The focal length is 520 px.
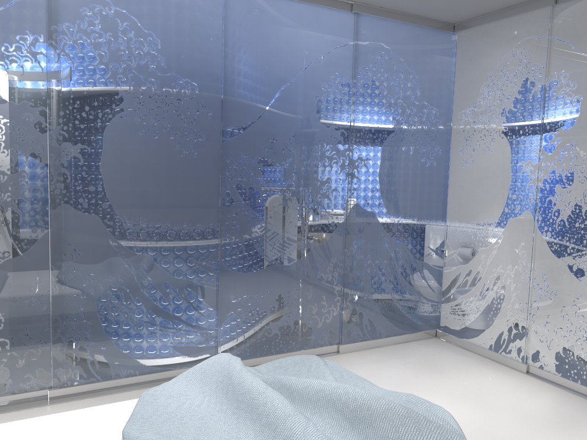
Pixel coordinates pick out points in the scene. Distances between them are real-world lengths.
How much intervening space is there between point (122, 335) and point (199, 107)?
159cm

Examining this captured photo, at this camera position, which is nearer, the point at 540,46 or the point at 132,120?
the point at 132,120

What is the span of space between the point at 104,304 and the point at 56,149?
1000 millimetres

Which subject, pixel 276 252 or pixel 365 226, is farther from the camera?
pixel 365 226

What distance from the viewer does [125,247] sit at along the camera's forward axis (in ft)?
10.9

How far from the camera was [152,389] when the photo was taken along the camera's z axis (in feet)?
7.72

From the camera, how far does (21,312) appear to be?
121 inches

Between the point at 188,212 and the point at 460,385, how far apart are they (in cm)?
224

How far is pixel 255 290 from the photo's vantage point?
3768 mm

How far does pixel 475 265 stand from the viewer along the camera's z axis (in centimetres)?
426

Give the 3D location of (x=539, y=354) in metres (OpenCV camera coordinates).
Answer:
(1.80, 0.99, 3.79)

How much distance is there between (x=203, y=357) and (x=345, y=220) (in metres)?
1.50

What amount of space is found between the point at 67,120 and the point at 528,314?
344cm

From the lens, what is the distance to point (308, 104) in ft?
12.6

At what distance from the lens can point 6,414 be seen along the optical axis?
3.01m

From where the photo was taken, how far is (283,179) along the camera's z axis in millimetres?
3788

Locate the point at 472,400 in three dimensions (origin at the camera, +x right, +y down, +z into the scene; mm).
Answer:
(1176, 1184, 3382)

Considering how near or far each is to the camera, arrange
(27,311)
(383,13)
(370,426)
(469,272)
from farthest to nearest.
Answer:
(469,272) → (383,13) → (27,311) → (370,426)

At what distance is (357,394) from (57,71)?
2.47 metres

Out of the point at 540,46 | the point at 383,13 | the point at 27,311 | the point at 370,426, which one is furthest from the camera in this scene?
the point at 383,13

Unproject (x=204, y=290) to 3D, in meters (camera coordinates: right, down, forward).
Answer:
(-0.62, 0.50, 3.60)

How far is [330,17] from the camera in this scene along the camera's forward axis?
12.6 feet

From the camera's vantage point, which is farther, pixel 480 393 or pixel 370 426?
pixel 480 393
